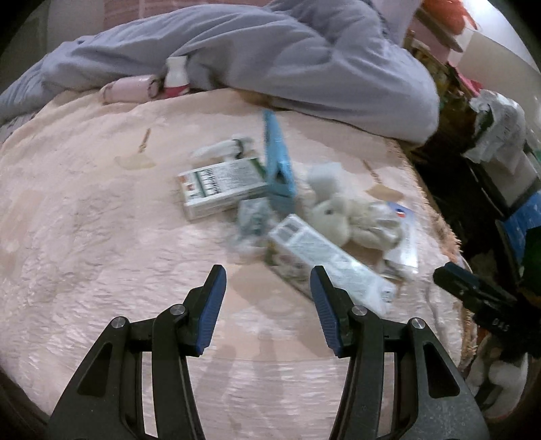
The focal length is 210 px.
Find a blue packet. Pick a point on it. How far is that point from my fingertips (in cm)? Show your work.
Where the fingertips would meet: at (267, 274), depth ≈ 13.1 cm
Blue packet: at (277, 162), depth ≈ 19.3 cm
Ahead = object depth - fingertip depth = 19.3 - 13.1 = 6.2 cm
Right of the fingertips ≈ 1.0 cm
Down from the fingertips ≈ -9.0 cm
Distance = √(ahead² + right² + down²) = √(6.2² + 1.0² + (-9.0)²) = 11.0 cm
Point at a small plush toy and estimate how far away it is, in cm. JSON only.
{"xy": [345, 217], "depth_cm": 20.3}
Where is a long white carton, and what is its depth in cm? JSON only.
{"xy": [333, 267], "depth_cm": 15.5}
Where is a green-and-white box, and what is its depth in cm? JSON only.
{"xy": [219, 188], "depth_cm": 21.8}
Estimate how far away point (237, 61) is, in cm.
28.8
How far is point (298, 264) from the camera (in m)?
0.166
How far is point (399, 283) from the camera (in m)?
0.195
